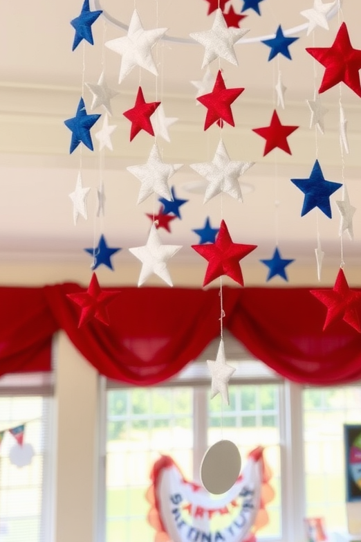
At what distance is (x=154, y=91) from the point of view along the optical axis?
97.1 inches

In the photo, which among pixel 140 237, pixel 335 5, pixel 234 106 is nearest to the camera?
pixel 335 5

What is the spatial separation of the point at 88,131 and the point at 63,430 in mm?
4328

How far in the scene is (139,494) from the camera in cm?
564

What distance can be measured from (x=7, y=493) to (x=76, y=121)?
4.54m

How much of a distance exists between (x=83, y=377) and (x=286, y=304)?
1.53 metres

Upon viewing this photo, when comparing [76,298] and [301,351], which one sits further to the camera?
[301,351]

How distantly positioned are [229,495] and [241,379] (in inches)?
31.9

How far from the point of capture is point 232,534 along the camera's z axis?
5552mm

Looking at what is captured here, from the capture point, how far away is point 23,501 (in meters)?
5.49

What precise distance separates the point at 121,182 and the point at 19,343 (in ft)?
7.85

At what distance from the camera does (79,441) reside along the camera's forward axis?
547 cm

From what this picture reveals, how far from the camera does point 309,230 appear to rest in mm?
4775

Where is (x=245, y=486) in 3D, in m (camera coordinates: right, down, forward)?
(0.46, 1.52, 5.66)

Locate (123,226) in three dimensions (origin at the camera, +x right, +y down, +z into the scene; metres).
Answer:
(-0.32, -0.25, 4.56)

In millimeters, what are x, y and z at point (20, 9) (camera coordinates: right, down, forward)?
(-389, -636, 1937)

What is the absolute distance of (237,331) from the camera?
5.65 meters

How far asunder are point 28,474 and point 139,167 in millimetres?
4650

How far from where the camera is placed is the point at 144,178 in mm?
1233

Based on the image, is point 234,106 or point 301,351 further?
point 301,351

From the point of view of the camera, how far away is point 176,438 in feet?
18.7

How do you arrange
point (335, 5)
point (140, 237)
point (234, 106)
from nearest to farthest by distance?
point (335, 5) < point (234, 106) < point (140, 237)
